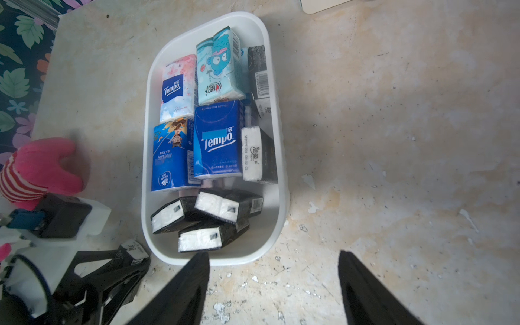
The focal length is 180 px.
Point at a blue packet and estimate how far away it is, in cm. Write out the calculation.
Location: (172, 167)
Edge pixels: (168, 121), (176, 189)
Apparent size = sqrt((176 - 168)^2 + (189 - 121)^2) = 68 px
Real size: about 7.4 cm
Distance from the camera = focal length * real size / apparent size = 180 * 7.4 / 68 = 19.6 cm
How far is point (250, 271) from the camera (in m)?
0.216
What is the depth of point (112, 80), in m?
0.362
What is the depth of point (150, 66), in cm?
33.3
